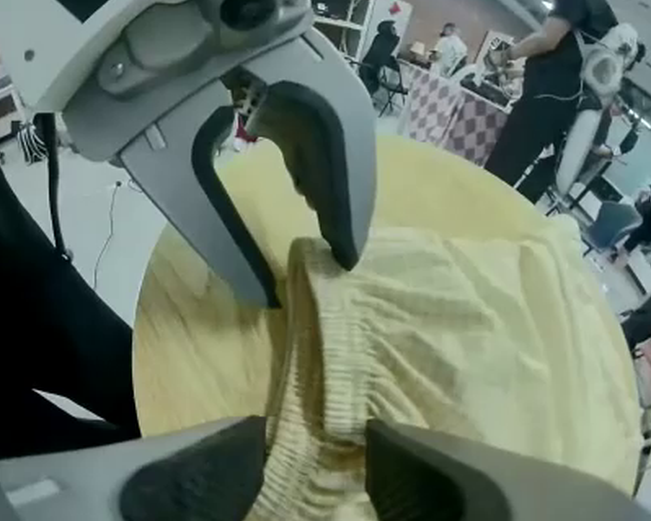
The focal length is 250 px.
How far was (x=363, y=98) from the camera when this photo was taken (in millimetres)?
115

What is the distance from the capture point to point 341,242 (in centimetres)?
13.0

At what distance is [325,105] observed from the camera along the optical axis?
11.3 centimetres

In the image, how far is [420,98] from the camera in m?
1.315

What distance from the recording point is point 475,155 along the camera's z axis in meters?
1.296

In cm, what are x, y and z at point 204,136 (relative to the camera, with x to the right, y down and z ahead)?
(-5.5, -5.9, 10.4)

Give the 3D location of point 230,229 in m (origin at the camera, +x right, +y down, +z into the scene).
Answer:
(-0.045, -0.016, 0.113)

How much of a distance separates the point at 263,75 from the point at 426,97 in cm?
155.8

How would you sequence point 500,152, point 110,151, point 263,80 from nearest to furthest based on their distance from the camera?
point 110,151 < point 263,80 < point 500,152

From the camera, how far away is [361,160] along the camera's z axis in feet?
0.398

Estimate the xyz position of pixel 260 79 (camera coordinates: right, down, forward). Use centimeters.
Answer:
(-3.0, -8.8, 10.5)

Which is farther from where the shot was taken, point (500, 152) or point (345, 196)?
point (500, 152)

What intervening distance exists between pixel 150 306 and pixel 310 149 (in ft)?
0.428

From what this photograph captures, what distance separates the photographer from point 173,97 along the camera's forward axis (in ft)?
0.293

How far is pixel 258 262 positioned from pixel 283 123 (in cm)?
8.0

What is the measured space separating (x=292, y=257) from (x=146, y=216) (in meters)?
1.413

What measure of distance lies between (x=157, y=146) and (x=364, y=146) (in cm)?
9.8

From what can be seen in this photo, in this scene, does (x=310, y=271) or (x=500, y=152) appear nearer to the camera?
(x=310, y=271)

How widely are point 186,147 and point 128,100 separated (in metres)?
0.035

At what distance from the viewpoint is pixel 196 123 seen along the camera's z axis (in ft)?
0.323

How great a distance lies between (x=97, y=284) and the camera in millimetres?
875

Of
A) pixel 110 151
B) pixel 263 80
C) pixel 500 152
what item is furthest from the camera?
pixel 500 152
